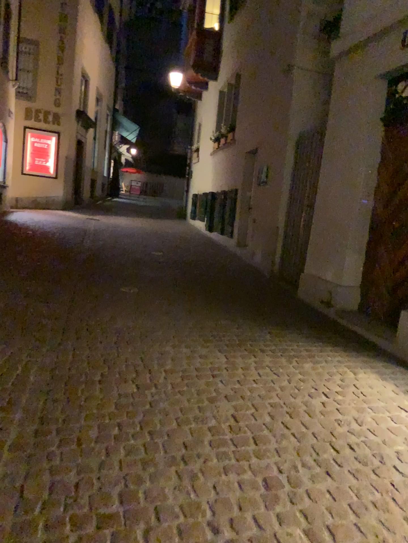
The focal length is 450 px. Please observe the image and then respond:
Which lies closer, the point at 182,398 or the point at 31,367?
the point at 182,398

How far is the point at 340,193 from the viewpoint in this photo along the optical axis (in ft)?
15.8

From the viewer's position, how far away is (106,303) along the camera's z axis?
4.52 metres

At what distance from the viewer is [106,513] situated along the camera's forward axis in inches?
68.3

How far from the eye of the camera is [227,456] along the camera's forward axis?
2158mm

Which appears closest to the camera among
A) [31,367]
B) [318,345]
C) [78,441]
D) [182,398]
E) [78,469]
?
[78,469]

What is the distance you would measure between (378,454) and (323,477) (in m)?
0.40

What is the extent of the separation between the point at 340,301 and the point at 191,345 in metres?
1.87

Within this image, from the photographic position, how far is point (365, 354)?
3637 millimetres

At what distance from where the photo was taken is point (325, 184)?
499cm

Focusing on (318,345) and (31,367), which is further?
(318,345)

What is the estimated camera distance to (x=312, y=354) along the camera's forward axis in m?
3.57

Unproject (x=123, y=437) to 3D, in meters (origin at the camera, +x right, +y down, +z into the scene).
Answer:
(-0.40, 0.86, 2.26)

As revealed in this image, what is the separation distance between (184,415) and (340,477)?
860 mm

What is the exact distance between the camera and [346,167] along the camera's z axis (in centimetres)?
475

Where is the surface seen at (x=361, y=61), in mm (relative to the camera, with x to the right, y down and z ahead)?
(1570, -2031, 4480)

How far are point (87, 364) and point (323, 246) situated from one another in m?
2.93

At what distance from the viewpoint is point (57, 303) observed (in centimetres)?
436

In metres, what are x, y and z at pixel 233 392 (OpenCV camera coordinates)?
(0.19, 0.79, 2.81)

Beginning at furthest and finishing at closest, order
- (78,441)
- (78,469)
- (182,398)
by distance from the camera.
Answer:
(182,398)
(78,441)
(78,469)

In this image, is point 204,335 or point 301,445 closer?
point 301,445

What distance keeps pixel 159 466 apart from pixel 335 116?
4.17m

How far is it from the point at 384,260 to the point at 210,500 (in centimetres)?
319
